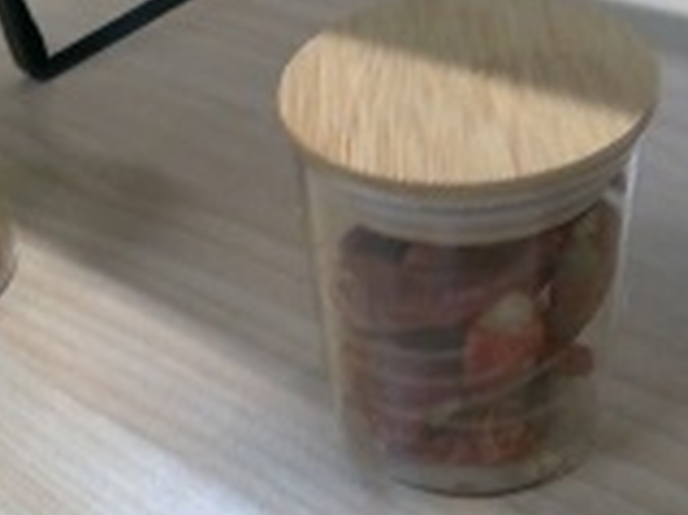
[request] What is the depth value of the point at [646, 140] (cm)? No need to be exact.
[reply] 27 centimetres
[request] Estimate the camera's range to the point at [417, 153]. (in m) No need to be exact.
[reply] 0.14 metres
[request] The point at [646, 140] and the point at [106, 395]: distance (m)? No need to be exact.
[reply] 0.16 metres
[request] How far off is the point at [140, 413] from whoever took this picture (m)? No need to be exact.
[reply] 0.21 metres
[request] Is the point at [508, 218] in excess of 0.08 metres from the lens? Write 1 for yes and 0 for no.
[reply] 1
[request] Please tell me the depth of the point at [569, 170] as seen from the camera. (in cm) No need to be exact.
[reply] 13 centimetres
